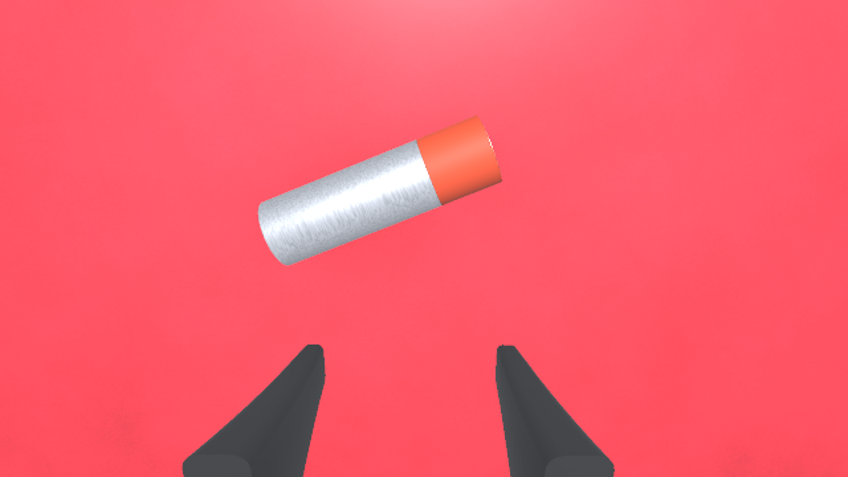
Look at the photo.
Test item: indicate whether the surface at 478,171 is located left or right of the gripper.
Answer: right
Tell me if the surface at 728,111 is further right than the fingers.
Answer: yes
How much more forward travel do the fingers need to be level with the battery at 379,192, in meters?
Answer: 0.011 meters
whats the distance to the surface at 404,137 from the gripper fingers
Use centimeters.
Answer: 6.9 centimeters
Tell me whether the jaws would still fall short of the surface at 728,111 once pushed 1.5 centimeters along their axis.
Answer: yes
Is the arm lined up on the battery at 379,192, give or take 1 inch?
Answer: no
